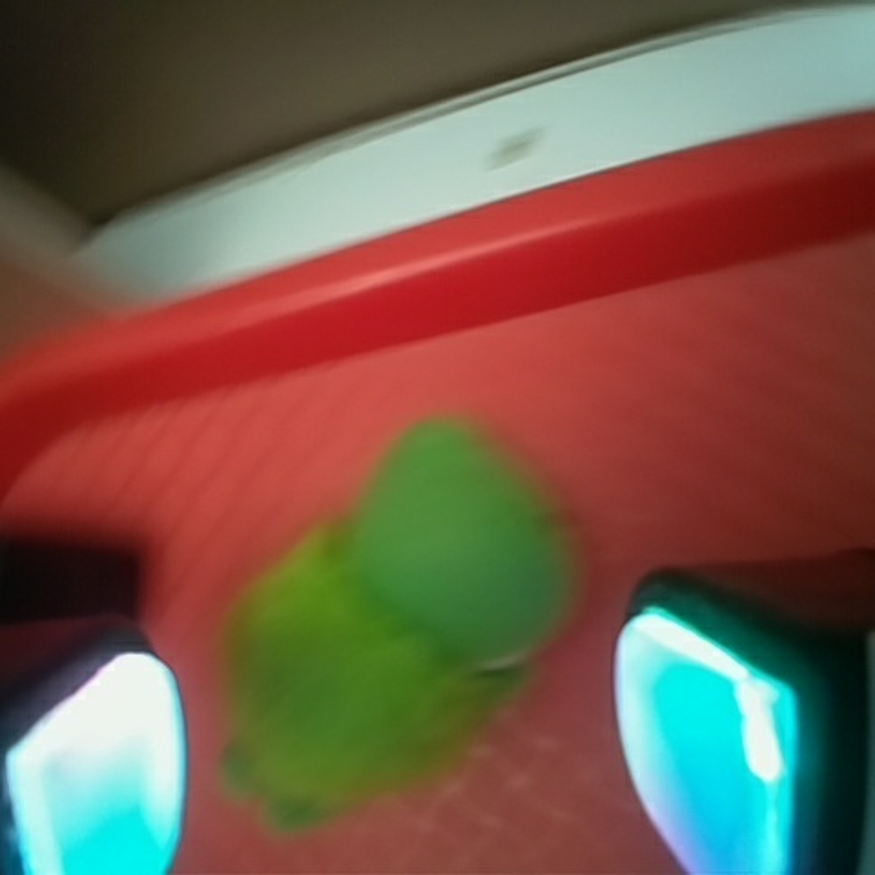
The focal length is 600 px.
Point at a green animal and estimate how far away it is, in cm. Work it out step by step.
Location: (401, 611)
Edges: (236, 789), (540, 493)
Apparent span = √((540 - 236)² + (789 - 493)²) = 424 px
Actual span ≈ 8.2 cm
Distance from the camera = focal length × actual span / apparent span = 600 × 8.2 / 424 = 11.6 cm
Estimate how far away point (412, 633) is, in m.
0.112
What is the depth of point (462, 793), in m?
0.105
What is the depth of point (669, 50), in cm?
12.5
